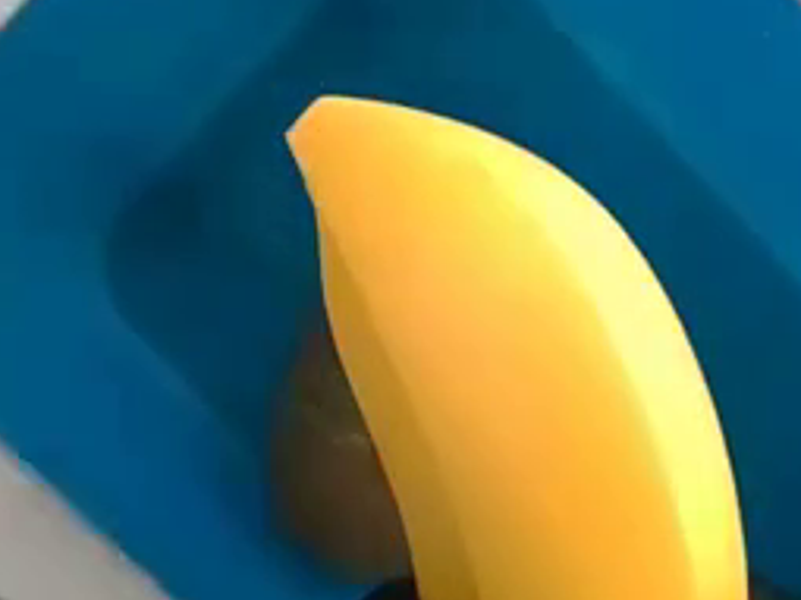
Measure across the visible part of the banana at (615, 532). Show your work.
Actual size ≈ 2.9 cm
Edge pixels: (411, 558), (735, 518)
Size in pixels = √((735 - 411)² + (558 - 518)²) = 326 px
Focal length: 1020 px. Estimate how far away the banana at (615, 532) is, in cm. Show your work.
Depth = focal length · actual size / size in pixels = 1020 · 2.9 / 326 = 9.1 cm
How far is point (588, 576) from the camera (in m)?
0.085
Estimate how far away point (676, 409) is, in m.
0.086
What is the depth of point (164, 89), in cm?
19.5
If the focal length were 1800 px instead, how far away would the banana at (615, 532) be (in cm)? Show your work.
Depth = focal length · actual size / size in pixels = 1800 · 2.9 / 326 = 16.0 cm
